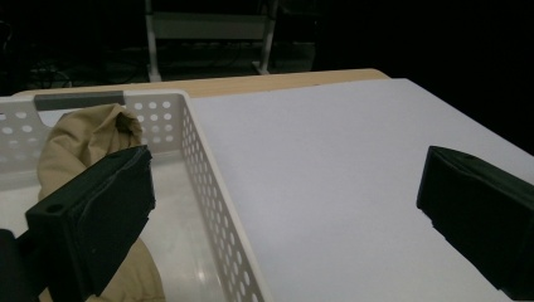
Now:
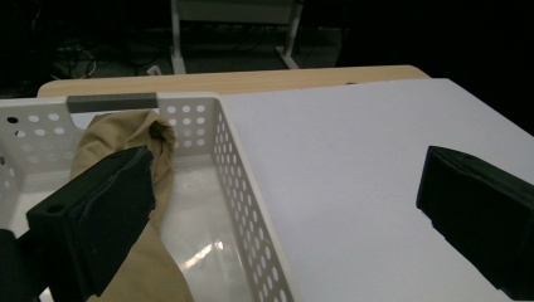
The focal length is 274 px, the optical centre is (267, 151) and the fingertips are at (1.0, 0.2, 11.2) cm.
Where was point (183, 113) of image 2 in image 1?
[150, 110]
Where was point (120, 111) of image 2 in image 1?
[87, 107]
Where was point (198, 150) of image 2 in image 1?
[167, 146]
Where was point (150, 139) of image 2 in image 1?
[117, 132]
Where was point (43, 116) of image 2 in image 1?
[10, 114]
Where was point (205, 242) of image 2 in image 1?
[178, 241]
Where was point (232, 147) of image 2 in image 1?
[198, 142]
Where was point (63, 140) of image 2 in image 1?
[31, 138]
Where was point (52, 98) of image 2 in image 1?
[19, 97]
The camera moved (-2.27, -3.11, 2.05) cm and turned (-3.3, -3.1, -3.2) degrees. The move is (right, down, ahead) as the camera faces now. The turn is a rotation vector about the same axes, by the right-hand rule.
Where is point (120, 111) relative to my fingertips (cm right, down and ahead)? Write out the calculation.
In image 1: (87, 107)
Lens distortion: small
With the camera's turn undone = (87, 107) rotated by (3.3, 3.1, 3.2) degrees = (109, 83)
Disparity in y = 83 - 111 = -28 px
Pixels from centre = 83 - 151 = -68 px
Depth = (focal length * move down - pixels from centre * move ahead) / disparity = (274 * (-3.11) - (-68) * 2.05) / (-28) = (-852.14 - (-139.4)) / (-28) = -712.74 / (-28) = 25.5 cm
Right of the camera = (x - centre x) * depth / focal length = (120 - 267) * 25.5 / 274 = -13.7 cm
Down from the camera = (y - centre y) * depth / focal length = (111 - 151) * 25.5 / 274 = -3.7 cm
From the fingertips = (right, down, depth) - fingertips = (-13.7, -3.7, 25.5) - (1.0, 0.2, 11.2) = (-14.7, -3.9, 14.3) cm
Would the fingertips close on that exact spot? no
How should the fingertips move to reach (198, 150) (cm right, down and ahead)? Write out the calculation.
In image 1: (167, 146)
Lens distortion: small
With the camera's turn undone = (167, 146) rotated by (3.3, 3.1, 3.2) degrees = (184, 125)
Disparity in y = 125 - 150 = -25 px
Pixels from centre = 125 - 151 = -26 px
Depth = (focal length * move down - pixels from centre * move ahead) / disparity = (274 * (-3.11) - (-26) * 2.05) / (-25) = (-852.14 - (-53.3)) / (-25) = -798.84 / (-25) = 32.0 cm
Right of the camera = (x - centre x) * depth / focal length = (198 - 267) * 32.0 / 274 = -8.1 cm
Down from the camera = (y - centre y) * depth / focal length = (150 - 151) * 32.0 / 274 = -0.1 cm
From the fingertips = (right, down, depth) - fingertips = (-8.1, -0.1, 32.0) - (1.0, 0.2, 11.2) = (-9.1, -0.3, 20.8) cm
Would the fingertips close on that exact spot? no
